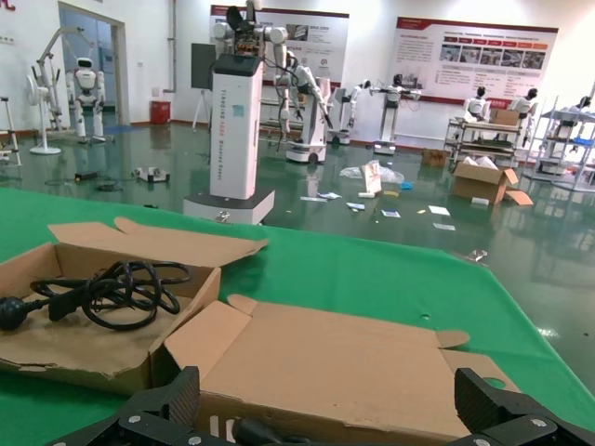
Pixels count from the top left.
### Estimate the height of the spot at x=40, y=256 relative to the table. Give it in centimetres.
Its height is 4.2 cm.

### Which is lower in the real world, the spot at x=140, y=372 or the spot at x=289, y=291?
The spot at x=289, y=291 is lower.

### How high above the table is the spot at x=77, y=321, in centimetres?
Its height is 0.0 cm.

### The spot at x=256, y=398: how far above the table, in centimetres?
Its height is 5.3 cm.

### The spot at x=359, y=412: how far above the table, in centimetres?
Its height is 5.0 cm.

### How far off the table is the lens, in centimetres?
The camera is at 28.3 cm.

